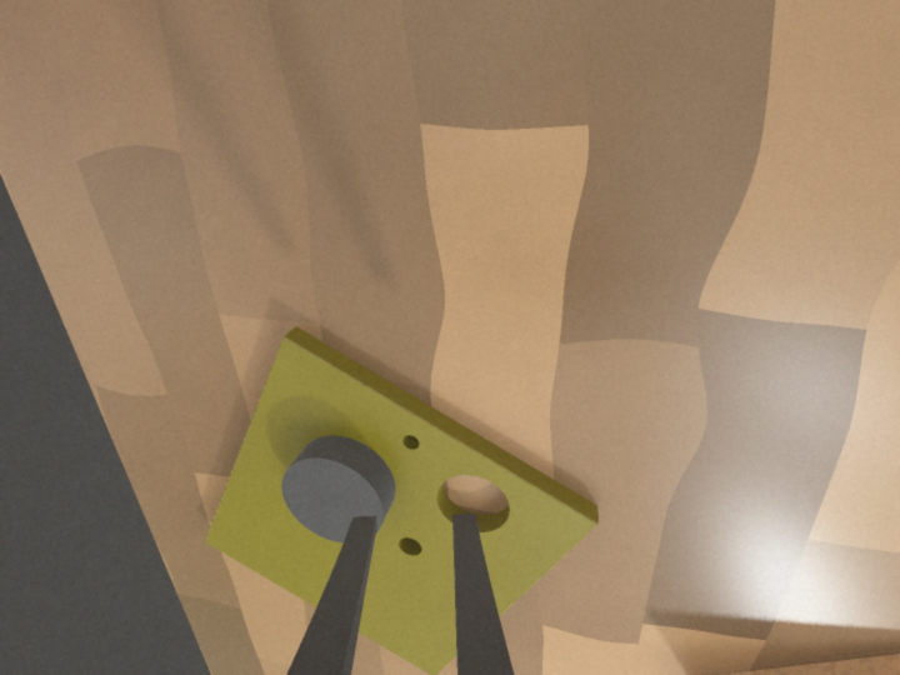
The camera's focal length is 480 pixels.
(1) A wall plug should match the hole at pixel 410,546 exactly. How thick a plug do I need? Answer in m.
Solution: 0.01
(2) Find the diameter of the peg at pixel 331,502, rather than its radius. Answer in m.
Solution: 0.04
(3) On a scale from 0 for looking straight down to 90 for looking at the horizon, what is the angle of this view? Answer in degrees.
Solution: 29
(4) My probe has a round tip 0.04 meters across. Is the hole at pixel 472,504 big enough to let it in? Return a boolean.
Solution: false
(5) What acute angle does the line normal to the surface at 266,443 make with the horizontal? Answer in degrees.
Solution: 90
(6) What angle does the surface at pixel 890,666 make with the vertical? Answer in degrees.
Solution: 0
